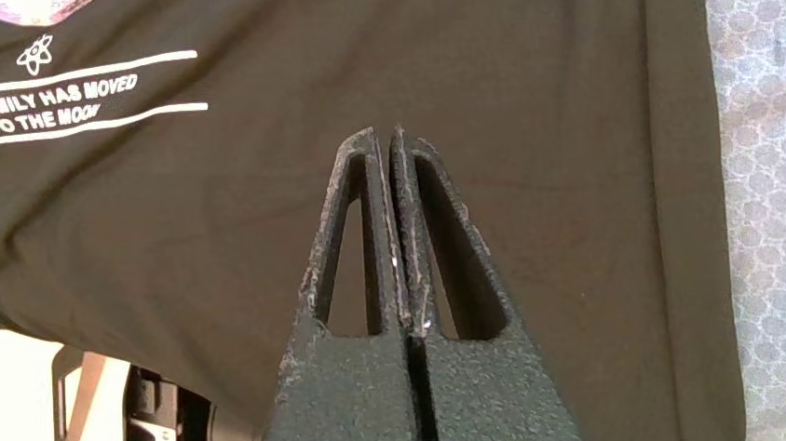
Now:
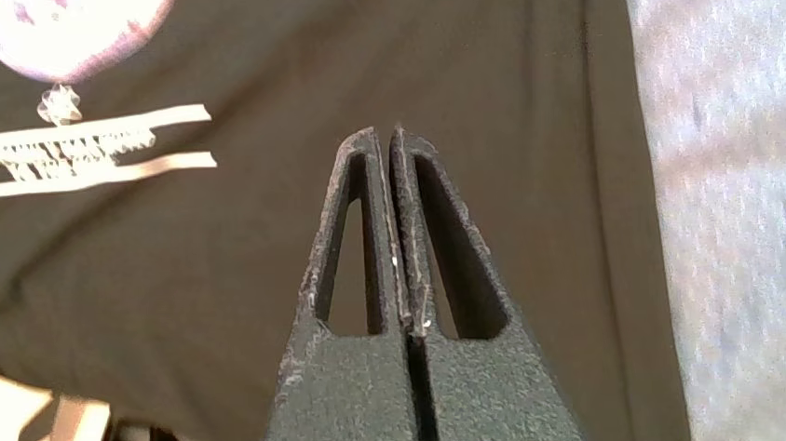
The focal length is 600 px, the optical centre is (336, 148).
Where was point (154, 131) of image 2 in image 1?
[139, 73]
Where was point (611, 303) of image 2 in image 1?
[661, 271]
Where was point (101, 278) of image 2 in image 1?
[95, 235]
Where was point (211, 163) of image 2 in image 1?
[203, 106]
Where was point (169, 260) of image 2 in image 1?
[165, 217]
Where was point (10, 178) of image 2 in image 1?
out of view
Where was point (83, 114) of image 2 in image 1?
[62, 60]
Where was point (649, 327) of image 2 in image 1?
[705, 299]
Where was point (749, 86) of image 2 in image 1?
out of view
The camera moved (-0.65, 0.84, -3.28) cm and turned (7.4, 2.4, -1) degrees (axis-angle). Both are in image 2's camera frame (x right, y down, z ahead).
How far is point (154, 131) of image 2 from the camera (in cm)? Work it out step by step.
In image 1: (139, 73)
Lens distortion: small
Corrected for the turn = (139, 73) rotated by (-7.4, -2.4, 1) degrees = (113, 147)
Disparity in x = 113 − 154 = -41 px
Pixels from centre = 113 − 336 = -223 px
Depth = (focal length × move right − pixels from centre × move ahead) ÷ disparity = (600 × (-0.65) − (-223) × (-3.28)) ÷ (-41) = (-390 − 731.44) ÷ (-41) = -1121.44 ÷ (-41) = 27.4 cm
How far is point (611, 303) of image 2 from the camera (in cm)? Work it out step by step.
In image 1: (661, 271)
Lens distortion: small
Corrected for the turn = (661, 271) rotated by (-7.4, -2.4, 1) degrees = (637, 356)
Disparity in y = 356 − 303 = 53 px
Pixels from centre = 356 − 148 = 208 px
Depth = (focal length × move down − pixels from centre × move ahead) ÷ disparity = (600 × 0.84 − 208 × (-3.28)) ÷ 53 = (504 − (-682.24)) ÷ 53 = 1186.24 ÷ 53 = 22.4 cm
